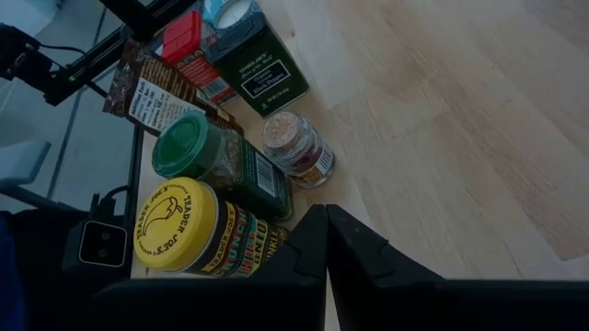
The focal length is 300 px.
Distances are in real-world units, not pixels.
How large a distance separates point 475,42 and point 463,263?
0.181m

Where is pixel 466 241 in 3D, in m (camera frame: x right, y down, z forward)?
(0.107, 0.047, 0.190)

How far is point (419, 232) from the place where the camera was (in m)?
0.205

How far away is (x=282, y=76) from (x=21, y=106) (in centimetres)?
384.9

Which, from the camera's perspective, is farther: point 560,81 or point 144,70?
point 144,70

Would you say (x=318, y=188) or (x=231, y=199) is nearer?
(x=231, y=199)

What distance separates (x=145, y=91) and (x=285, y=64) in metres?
0.120

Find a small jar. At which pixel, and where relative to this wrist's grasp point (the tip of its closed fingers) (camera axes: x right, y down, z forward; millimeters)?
[296,148], offset (-12, -32, 108)

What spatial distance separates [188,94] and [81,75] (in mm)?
506

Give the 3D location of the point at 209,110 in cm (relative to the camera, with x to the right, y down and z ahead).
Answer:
(-8.6, -5.5, 28.9)

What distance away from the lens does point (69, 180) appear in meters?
2.034

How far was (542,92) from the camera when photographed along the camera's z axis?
0.208m

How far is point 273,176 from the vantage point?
23.7 cm

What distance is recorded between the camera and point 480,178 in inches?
7.95

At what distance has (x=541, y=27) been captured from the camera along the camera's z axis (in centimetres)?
22.8

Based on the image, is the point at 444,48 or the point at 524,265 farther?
the point at 444,48

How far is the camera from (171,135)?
18.7 cm

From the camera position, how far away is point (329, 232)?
0.276 ft
